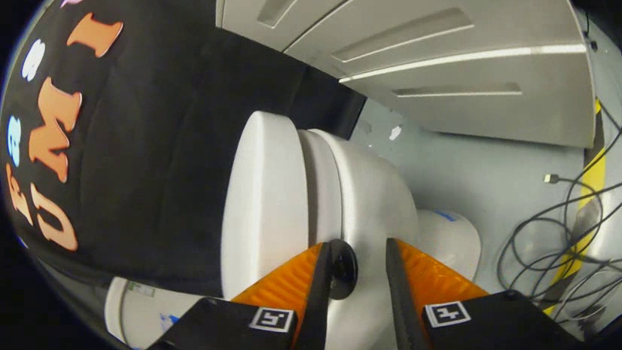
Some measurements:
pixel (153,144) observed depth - 0.776 m
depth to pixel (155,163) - 0.805 m
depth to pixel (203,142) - 0.862 m
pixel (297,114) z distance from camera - 0.977 m
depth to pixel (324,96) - 0.992 m
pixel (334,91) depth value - 1.000 m
